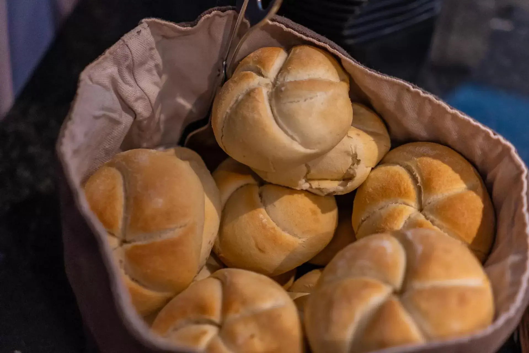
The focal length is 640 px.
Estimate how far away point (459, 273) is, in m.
0.33
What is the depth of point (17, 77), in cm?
45.5
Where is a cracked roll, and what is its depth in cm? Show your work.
Pixel: (155, 219)
Opposite edges: (147, 149), (163, 303)
Apparent size = sqrt((163 - 147)^2 + (303 - 149)^2) = 155 px
True size: about 9.2 cm
Depth = focal length * true size / apparent size = 640 * 9.2 / 155 = 38.0 cm
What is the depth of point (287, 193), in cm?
42.2
